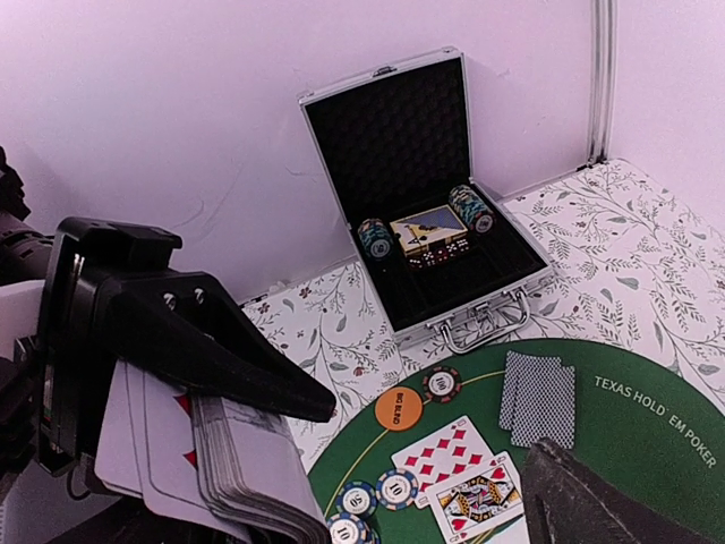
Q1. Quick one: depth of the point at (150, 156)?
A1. 433 mm

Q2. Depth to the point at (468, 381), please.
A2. 380 mm

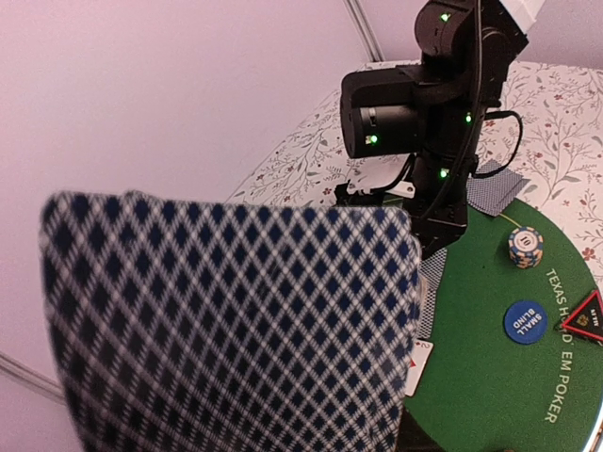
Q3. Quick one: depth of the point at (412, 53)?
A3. 785 mm

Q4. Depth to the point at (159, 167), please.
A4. 570 mm

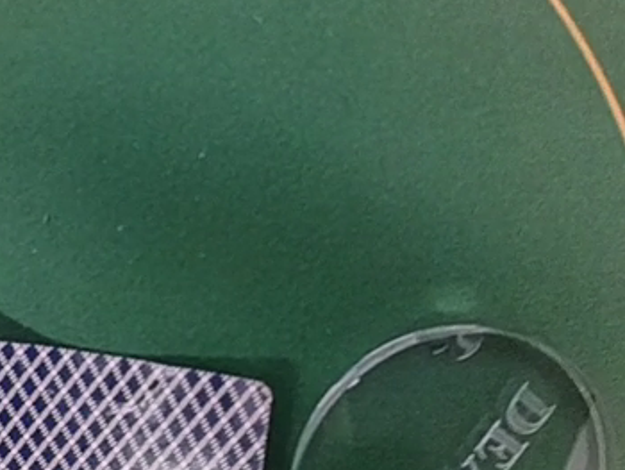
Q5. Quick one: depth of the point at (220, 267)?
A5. 104 mm

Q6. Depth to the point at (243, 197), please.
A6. 105 mm

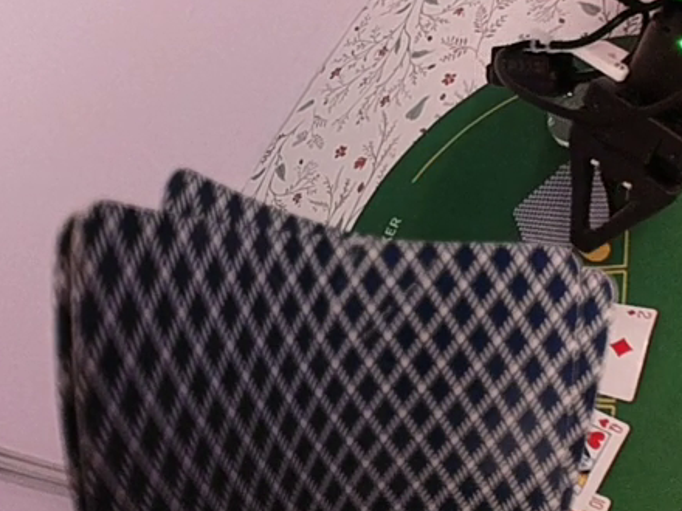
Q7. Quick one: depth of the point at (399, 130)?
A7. 521 mm

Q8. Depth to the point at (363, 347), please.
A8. 53 mm

